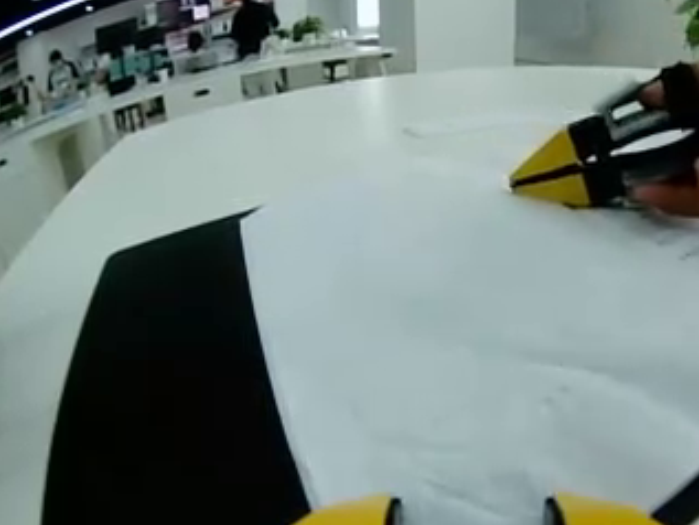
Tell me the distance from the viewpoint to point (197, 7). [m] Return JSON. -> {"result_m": 4.368}
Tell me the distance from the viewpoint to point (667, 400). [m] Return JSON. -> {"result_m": 0.124}
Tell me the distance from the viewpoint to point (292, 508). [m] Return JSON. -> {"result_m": 0.128}
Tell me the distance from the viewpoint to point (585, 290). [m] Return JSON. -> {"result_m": 0.186}
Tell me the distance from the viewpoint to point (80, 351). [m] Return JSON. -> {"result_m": 0.223}
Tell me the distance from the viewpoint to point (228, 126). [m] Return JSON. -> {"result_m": 0.702}
